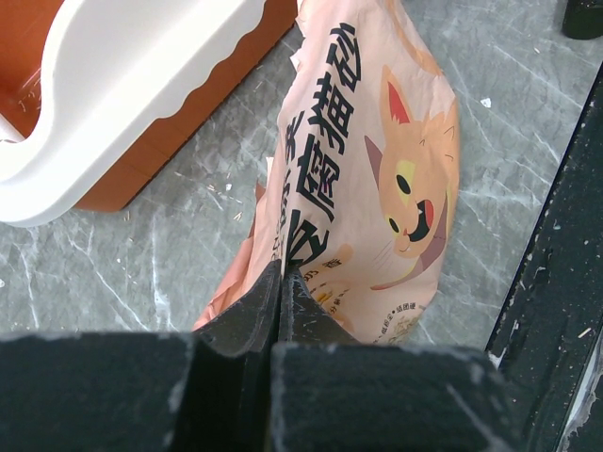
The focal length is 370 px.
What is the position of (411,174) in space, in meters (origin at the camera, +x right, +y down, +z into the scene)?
(0.061, -0.030, 0.203)

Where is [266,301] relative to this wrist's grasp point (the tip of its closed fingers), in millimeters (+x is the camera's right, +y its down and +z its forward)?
(-3, 2, -48)

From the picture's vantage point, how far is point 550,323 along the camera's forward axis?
0.894 feet

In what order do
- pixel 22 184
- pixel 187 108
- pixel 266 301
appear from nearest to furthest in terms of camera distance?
pixel 266 301, pixel 22 184, pixel 187 108

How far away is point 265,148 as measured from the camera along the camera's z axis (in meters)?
0.352

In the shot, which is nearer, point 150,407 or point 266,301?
point 150,407

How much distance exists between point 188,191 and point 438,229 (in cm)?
23.6

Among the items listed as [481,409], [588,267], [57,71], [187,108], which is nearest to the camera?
[481,409]

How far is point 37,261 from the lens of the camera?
14.64 inches

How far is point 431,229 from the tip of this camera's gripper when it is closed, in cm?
10.8

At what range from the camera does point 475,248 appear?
296mm

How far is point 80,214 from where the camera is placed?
375mm

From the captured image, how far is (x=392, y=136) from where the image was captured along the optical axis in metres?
0.192

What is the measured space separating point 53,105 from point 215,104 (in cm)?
15.4

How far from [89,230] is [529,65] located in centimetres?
44.2

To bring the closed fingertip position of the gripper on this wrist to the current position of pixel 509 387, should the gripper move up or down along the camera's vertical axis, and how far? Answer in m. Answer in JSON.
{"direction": "down", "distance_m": 0.099}

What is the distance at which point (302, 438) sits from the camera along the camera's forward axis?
2.9 cm

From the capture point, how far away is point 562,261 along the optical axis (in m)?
0.281

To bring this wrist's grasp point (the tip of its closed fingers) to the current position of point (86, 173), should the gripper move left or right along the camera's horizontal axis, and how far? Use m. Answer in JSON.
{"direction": "left", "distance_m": 0.145}

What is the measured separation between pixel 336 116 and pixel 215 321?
0.107 metres

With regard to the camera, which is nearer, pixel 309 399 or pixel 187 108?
pixel 309 399

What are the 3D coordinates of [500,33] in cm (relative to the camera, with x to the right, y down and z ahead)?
(18.4, -17.9, 33.5)

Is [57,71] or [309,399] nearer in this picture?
[309,399]

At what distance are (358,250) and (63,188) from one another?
21.2cm

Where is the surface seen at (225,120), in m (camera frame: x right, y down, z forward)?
(-0.075, -0.108, 0.368)

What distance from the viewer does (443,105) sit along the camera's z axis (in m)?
0.218

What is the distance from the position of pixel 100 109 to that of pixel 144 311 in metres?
0.179
